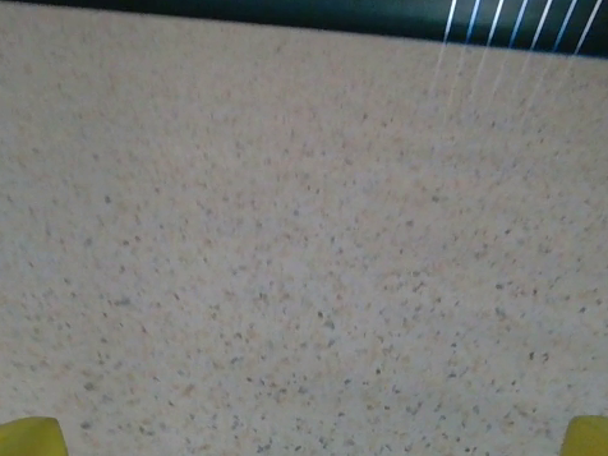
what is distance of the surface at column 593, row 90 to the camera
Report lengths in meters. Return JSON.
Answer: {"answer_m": 0.376}
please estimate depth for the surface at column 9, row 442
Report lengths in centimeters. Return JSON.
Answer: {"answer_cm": 7.8}
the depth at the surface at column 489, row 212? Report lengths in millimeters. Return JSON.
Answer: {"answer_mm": 289}
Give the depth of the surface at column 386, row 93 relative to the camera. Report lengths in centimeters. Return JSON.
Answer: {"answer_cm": 36.7}
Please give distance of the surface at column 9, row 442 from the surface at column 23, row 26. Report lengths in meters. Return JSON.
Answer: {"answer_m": 0.443}
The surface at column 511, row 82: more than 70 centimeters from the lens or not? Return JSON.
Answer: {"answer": false}
